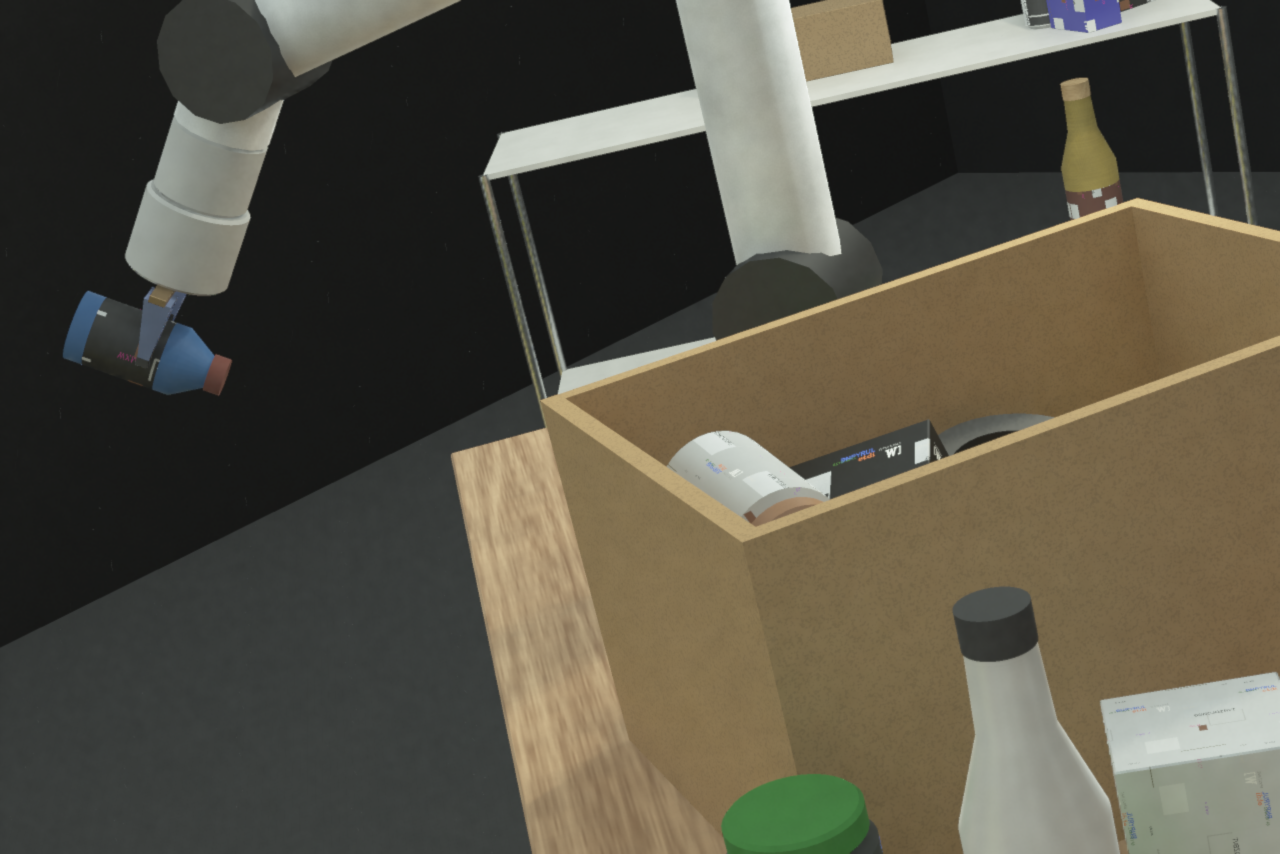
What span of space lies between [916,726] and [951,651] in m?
0.04

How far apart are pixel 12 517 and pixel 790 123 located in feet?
9.25

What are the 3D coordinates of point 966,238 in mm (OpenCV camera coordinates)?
(745, -430, 5043)

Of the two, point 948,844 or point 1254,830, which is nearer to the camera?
point 1254,830

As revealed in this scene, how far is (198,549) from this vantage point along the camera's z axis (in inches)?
167.02

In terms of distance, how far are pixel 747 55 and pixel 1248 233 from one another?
366 millimetres

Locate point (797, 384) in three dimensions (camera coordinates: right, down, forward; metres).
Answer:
(0.093, -0.025, 1.301)

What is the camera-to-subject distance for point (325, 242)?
4.38 metres

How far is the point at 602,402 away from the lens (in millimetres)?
1261

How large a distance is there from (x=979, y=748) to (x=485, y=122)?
3.87 meters

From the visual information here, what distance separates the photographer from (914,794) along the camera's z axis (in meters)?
1.05

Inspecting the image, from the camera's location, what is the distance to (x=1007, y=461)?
1.02 meters

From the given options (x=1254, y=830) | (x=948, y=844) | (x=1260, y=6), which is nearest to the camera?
(x=1254, y=830)

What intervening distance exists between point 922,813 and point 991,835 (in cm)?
20.5

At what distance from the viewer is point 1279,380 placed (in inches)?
42.02

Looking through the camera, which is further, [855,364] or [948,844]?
[855,364]

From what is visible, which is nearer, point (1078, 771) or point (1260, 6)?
point (1078, 771)

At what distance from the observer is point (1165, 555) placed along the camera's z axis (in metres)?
1.07

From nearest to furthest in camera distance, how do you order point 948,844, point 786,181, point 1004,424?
point 948,844 < point 1004,424 < point 786,181

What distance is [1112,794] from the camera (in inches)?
42.84

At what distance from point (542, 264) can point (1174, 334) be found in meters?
3.45

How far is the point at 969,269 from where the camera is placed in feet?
4.34

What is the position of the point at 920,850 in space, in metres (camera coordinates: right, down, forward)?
(0.134, 0.202, 1.056)
